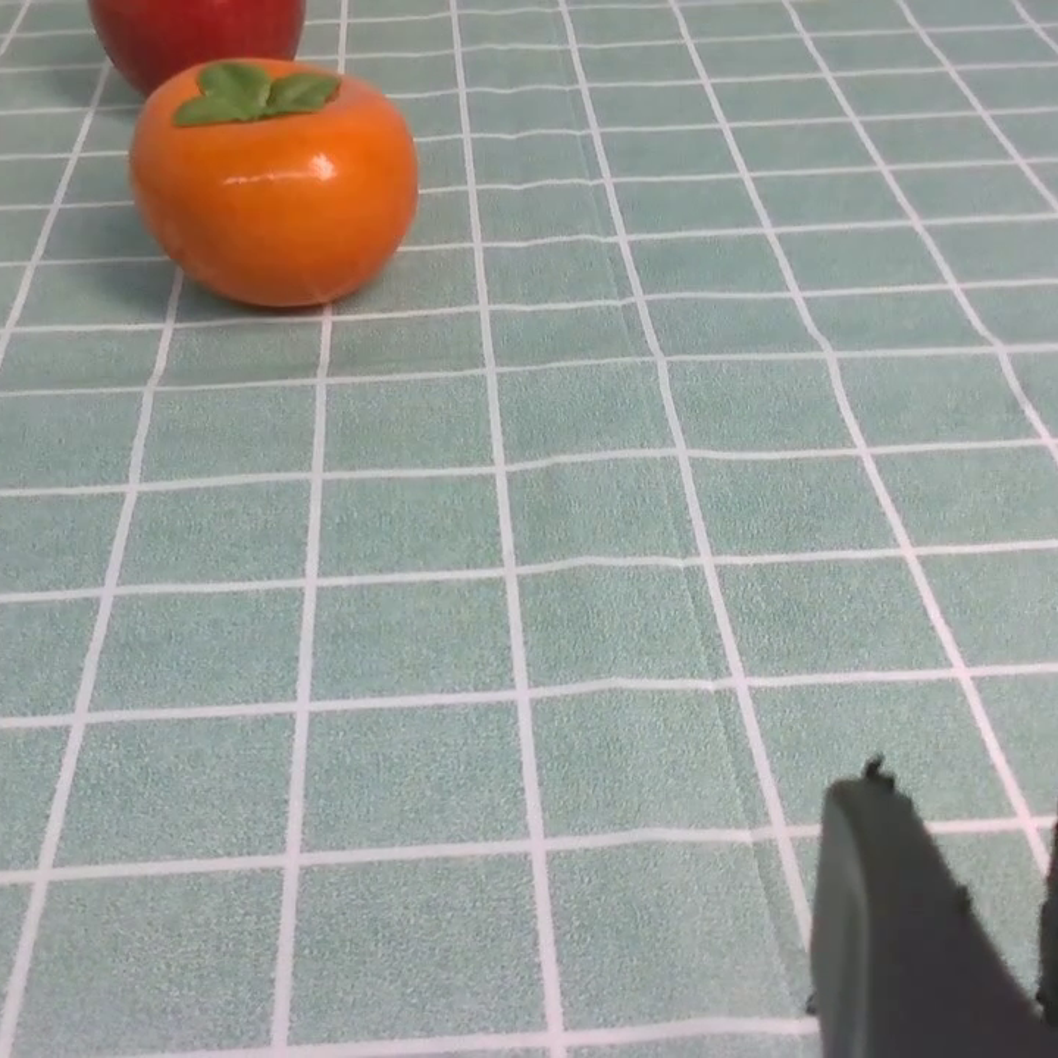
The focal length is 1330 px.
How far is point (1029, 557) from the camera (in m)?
0.336
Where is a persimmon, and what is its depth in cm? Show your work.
Location: (275, 185)
Edge pixels: (131, 182), (418, 182)
Size in the image = 418 - 131 = 287 px
Physical size ≈ 8.9 cm
Depth = focal length * physical size / size in the image = 1330 * 8.9 / 287 = 41.2 cm
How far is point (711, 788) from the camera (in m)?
0.286
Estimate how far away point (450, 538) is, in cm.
35.1
